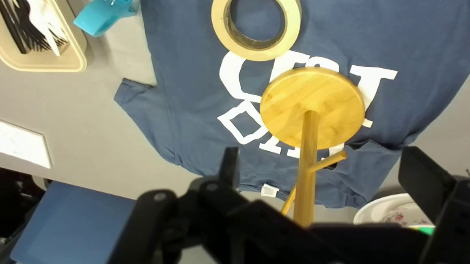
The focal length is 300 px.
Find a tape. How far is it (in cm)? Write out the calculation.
Pixel: (257, 50)
Endpoints: (211, 16), (300, 16)
Apparent span = 300 - 211 = 89 px
Real span ~ 11.3 cm
Depth = focal length * real span / apparent span = 300 * 11.3 / 89 = 38.1 cm
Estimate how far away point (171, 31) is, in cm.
43.0
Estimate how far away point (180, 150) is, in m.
0.60
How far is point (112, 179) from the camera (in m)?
0.74
